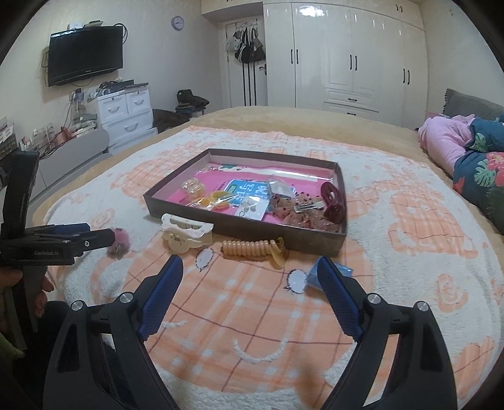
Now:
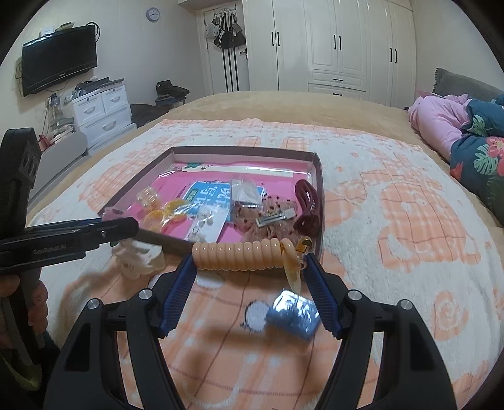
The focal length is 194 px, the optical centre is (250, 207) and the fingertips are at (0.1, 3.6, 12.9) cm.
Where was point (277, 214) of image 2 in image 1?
[310, 204]
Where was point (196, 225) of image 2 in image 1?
[242, 210]
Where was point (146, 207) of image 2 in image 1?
[192, 195]
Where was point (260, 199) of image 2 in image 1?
[293, 195]
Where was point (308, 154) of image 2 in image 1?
[331, 163]
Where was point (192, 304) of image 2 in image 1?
[241, 271]
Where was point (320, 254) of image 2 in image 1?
[344, 238]
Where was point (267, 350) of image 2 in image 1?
[308, 308]
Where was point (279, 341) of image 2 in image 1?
[318, 300]
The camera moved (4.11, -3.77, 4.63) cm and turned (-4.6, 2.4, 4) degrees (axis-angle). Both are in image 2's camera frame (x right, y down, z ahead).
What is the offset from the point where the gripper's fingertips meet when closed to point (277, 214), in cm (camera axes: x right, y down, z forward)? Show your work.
Same point in image 1: (310, 204)
Lens distortion: small
With the camera's turn undone = (310, 204) rotated by (4.6, -2.4, -4) degrees = (301, 185)
Shift in y = 185 - 214 = -29 px
Pixels from centre = 185 - 207 = -22 px
Depth = (focal length × move down - pixels from centre × move ahead) / shift = (194 × (-3.77) - (-22) × 4.63) / (-29) = (-731.38 - (-101.86)) / (-29) = -629.52 / (-29) = 21.7 cm
Right of the camera = (x - centre x) × depth / focal length = (277 - 250) × 21.7 / 194 = 3.0 cm
Down from the camera = (y - centre y) × depth / focal length = (214 - 207) × 21.7 / 194 = 0.8 cm
From the fingertips = (right, down, depth) - fingertips = (3.0, 0.8, 21.7) - (0.1, 3.6, 12.9) = (2.9, -2.8, 8.8) cm
Between the fingers? no
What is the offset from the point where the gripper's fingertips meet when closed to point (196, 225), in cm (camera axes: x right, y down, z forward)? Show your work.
Same point in image 1: (242, 210)
Lens distortion: small
With the camera's turn undone = (242, 210) rotated by (4.6, -2.4, -4) degrees = (234, 195)
Shift in x = 234 - 196 = 38 px
Pixels from centre = 234 - 250 = -16 px
Depth = (focal length × move right - pixels from centre × move ahead) / shift = (194 × 4.11 - (-16) × 4.63) / 38 = (797.34 - (-74.08)) / 38 = 871.42 / 38 = 22.9 cm
Right of the camera = (x - centre x) × depth / focal length = (196 - 250) × 22.9 / 194 = -6.4 cm
Down from the camera = (y - centre y) × depth / focal length = (225 - 207) × 22.9 / 194 = 2.1 cm
From the fingertips = (right, down, depth) - fingertips = (-6.4, 2.1, 22.9) - (0.1, 3.6, 12.9) = (-6.5, -1.5, 10.0) cm
Between the fingers? no
